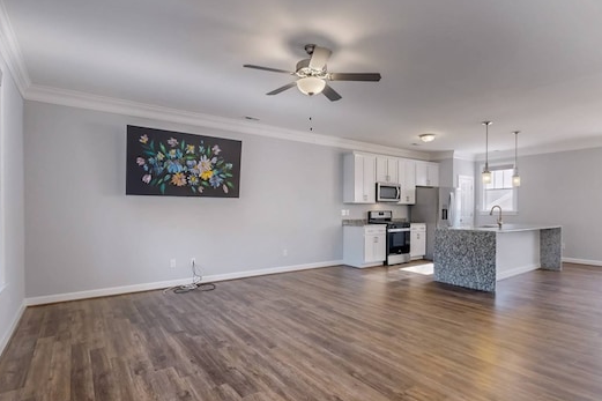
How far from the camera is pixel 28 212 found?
13.7ft

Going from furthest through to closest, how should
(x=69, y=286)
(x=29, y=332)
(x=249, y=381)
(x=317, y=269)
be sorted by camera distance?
1. (x=317, y=269)
2. (x=69, y=286)
3. (x=29, y=332)
4. (x=249, y=381)

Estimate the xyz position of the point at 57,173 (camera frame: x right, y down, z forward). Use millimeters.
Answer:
(-3011, -319, 4339)

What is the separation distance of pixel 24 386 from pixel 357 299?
3.30 metres

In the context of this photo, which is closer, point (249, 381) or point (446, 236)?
point (249, 381)

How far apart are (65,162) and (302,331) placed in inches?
143

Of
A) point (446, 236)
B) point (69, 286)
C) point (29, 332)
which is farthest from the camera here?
point (446, 236)

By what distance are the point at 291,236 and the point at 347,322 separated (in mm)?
2953

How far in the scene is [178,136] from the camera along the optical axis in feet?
16.3

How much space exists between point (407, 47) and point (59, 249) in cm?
460

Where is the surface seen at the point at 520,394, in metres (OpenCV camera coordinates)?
(1.43, 1.26, 2.08)

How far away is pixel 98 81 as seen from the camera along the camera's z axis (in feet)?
13.1

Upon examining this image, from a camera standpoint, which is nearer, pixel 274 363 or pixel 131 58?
pixel 274 363

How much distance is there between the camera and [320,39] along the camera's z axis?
2.88 m

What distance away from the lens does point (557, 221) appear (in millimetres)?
7212

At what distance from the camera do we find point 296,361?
2630 millimetres

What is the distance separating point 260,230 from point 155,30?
3653mm

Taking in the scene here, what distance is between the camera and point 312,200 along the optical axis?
6583mm

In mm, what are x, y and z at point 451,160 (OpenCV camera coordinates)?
(3745, -992, 8271)

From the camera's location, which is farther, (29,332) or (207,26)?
(29,332)

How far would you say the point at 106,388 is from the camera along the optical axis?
89.4 inches

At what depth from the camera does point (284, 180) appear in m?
6.23

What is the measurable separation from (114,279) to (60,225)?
943mm
